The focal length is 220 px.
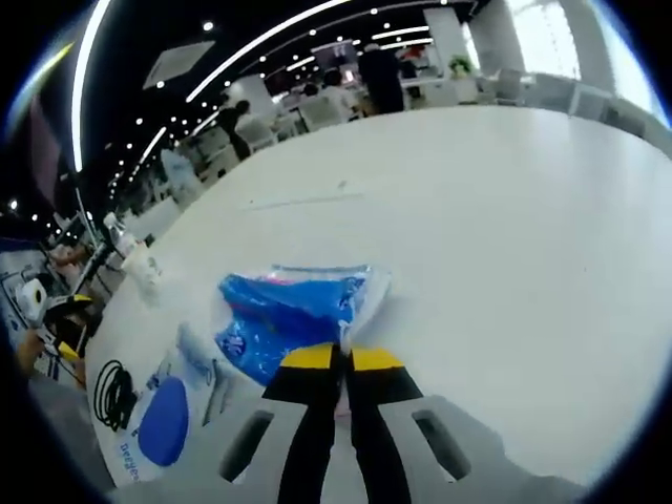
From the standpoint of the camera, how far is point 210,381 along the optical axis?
0.123 meters

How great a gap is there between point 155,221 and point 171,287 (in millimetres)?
1898

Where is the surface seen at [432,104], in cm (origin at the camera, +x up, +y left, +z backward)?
(172.1, -109.5, -209.8)

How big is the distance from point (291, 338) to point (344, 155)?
1.332ft

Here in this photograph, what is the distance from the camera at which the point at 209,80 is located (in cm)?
314.2

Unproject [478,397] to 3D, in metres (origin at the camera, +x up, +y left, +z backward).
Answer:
(-0.083, -0.076, -0.085)

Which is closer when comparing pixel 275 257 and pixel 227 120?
pixel 275 257

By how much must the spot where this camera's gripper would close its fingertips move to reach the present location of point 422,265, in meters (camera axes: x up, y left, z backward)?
(0.042, -0.055, -0.044)

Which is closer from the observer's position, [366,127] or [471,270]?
[471,270]

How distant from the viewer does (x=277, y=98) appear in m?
2.785

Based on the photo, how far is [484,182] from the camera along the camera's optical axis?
225 millimetres

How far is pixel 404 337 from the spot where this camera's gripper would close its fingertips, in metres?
0.031

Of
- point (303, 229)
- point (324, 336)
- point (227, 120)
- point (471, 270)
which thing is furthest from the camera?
point (227, 120)

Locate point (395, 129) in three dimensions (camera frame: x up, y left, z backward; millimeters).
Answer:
(307, -142, -508)

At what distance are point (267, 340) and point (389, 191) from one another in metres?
0.221

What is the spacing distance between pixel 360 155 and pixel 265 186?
0.740 ft

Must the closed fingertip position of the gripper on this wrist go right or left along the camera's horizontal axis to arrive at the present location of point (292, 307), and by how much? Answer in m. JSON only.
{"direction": "left", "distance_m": 0.041}

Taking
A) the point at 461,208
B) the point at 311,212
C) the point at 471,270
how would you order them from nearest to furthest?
the point at 471,270 < the point at 461,208 < the point at 311,212

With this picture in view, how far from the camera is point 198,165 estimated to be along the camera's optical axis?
415.8 centimetres

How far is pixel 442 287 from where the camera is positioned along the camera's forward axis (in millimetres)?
149

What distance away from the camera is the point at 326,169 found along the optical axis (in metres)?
0.416

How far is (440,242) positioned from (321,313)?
12.2cm

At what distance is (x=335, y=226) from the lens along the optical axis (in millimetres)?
255

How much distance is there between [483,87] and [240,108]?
3115 millimetres

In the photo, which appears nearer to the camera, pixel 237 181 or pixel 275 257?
pixel 275 257

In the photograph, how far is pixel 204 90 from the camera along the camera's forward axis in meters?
3.370

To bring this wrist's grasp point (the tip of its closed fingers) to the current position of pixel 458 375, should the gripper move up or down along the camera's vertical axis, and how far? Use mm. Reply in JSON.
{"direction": "down", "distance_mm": 19}
